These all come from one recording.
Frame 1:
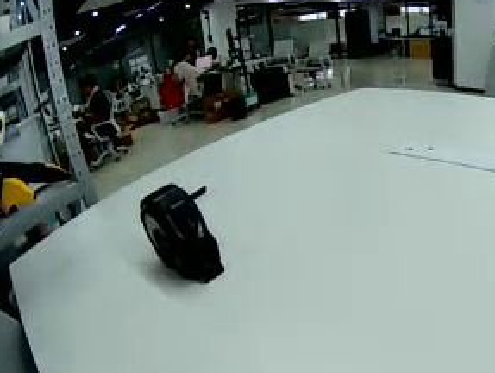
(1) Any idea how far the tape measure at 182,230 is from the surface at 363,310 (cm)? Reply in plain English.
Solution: 18.6cm or so.
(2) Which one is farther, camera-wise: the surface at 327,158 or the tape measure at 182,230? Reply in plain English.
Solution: My answer is the surface at 327,158.
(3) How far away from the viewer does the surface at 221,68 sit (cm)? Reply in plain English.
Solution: Around 502.6cm.
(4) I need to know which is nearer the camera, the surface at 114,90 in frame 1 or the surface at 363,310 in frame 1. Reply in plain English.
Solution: That's the surface at 363,310 in frame 1.
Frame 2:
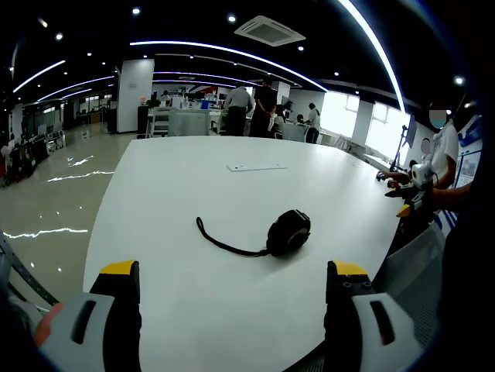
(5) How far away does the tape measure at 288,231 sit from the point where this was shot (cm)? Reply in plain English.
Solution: Estimated at 27.3cm.
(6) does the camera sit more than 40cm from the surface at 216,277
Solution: no
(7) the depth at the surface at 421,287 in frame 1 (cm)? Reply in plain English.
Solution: The surface at 421,287 in frame 1 sits about 26.7cm away.
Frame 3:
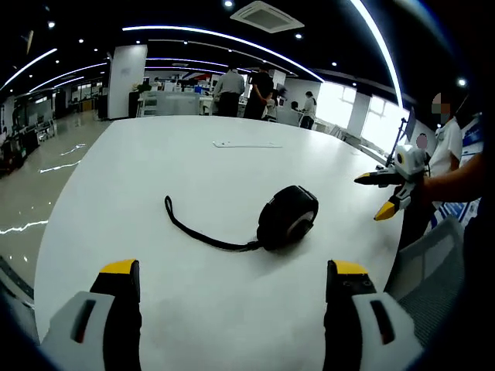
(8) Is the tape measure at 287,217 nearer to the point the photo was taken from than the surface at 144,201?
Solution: yes
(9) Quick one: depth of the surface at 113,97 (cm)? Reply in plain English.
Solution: About 330.3cm.
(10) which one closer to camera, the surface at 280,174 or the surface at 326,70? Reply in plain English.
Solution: That's the surface at 280,174.
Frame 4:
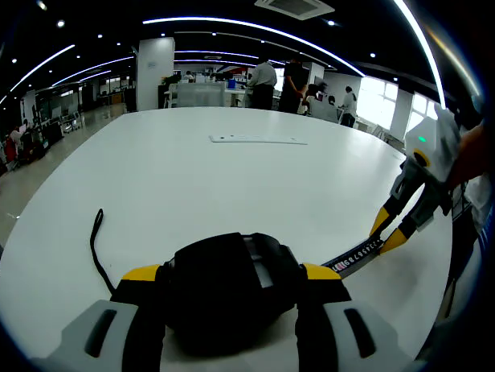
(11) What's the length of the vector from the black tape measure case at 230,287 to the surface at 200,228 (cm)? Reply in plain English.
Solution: It's about 12.2cm.
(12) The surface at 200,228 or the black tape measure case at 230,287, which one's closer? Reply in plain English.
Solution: The black tape measure case at 230,287 is closer to the camera.
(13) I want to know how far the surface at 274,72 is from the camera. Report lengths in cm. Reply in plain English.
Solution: Around 238.6cm.
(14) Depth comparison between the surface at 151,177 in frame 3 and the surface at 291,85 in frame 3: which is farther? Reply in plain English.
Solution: That's the surface at 291,85 in frame 3.
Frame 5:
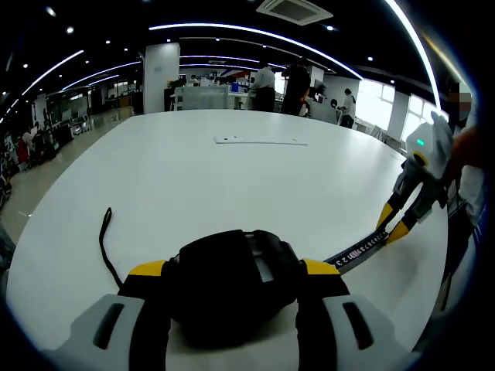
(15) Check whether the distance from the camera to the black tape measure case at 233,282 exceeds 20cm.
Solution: no
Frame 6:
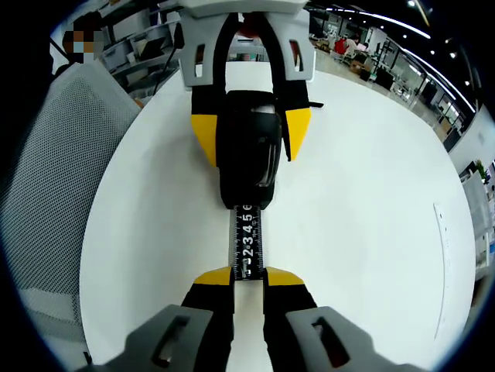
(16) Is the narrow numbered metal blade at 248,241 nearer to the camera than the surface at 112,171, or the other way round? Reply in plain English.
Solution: The narrow numbered metal blade at 248,241 is closer to the camera.
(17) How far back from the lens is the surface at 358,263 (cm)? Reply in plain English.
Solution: Maybe 12.5cm.
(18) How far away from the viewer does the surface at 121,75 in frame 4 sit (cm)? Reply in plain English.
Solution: It's roughly 352.7cm from the lens.
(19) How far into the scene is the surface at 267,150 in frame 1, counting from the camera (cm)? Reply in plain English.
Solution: 70.6cm from the camera.
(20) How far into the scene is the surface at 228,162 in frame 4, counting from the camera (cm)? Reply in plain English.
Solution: Depth: 32.4cm.
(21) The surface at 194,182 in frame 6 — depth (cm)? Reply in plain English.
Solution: 16.3cm or so.
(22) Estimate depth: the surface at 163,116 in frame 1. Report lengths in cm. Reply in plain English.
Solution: I'd estimate 521.9cm.
